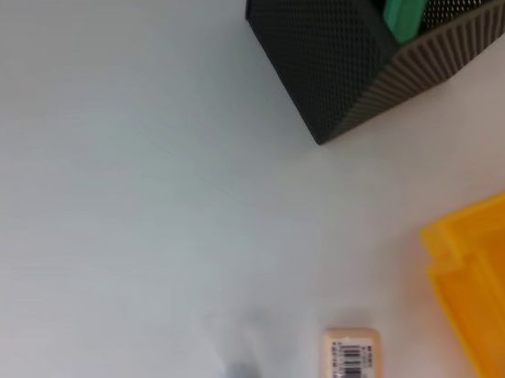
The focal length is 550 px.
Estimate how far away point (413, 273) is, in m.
0.239
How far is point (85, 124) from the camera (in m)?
0.242
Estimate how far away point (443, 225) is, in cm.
18.0
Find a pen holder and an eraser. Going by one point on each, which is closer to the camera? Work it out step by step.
Pen holder: at (322, 39), depth ~ 18.7 cm
Eraser: at (351, 352), depth ~ 22.8 cm
Compare the depths: 18.7 < 22.8
Closer: pen holder
